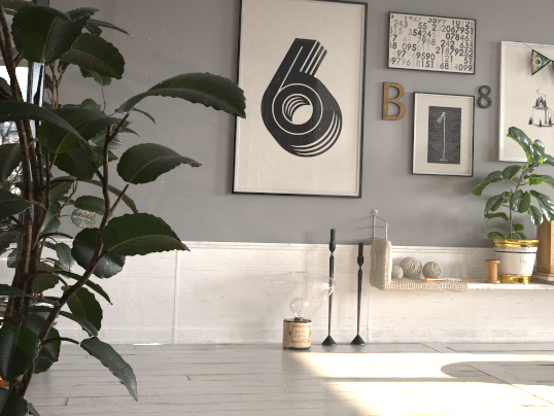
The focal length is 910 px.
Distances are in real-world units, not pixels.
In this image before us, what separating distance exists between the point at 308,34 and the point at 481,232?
1.69 m

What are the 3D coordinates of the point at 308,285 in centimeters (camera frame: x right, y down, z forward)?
(18, 43, 515)

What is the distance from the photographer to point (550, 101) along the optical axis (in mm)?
5887

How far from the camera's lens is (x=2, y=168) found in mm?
2025

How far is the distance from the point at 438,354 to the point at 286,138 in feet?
5.15

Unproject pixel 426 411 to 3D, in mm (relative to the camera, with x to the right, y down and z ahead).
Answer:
(613, 827, 3750)

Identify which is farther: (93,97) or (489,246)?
(489,246)

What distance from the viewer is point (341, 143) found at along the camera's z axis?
5.64 m

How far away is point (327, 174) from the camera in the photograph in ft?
18.5

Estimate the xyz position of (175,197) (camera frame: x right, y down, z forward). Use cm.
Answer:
(-60, -7, 549)

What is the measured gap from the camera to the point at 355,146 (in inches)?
223

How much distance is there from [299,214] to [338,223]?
25cm

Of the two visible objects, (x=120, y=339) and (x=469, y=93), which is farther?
(x=469, y=93)

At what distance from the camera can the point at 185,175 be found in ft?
18.0

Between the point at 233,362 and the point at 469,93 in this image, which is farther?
the point at 469,93

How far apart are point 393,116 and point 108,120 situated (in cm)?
402

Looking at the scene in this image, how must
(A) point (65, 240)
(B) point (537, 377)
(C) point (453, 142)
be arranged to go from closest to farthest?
(B) point (537, 377) < (A) point (65, 240) < (C) point (453, 142)

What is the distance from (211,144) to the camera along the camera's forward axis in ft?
18.1

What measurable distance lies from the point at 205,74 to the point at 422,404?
8.49 ft

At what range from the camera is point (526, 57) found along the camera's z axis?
5.86 m

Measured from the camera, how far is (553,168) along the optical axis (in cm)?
592

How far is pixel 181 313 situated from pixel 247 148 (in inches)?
41.3

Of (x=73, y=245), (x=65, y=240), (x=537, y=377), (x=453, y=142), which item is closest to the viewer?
(x=73, y=245)
